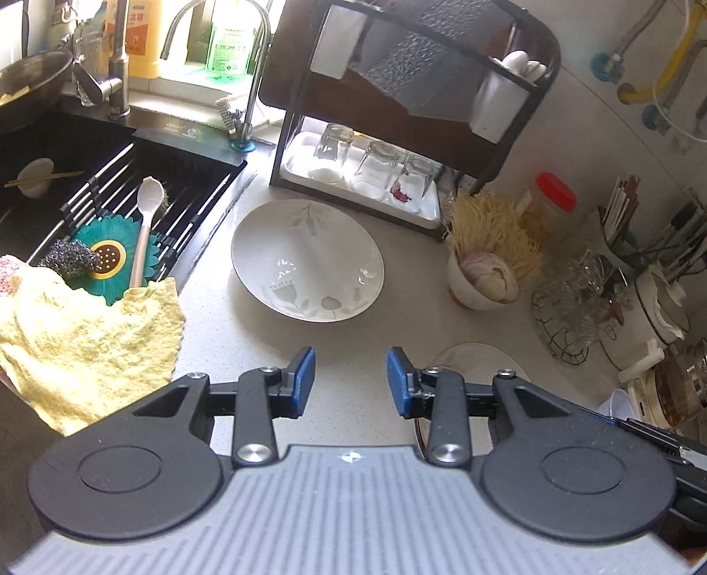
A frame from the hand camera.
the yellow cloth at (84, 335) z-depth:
24.8cm
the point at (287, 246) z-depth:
42.0cm
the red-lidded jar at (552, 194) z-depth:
50.2cm
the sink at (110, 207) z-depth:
44.9cm
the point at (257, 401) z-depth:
8.0cm
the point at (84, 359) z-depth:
24.0cm
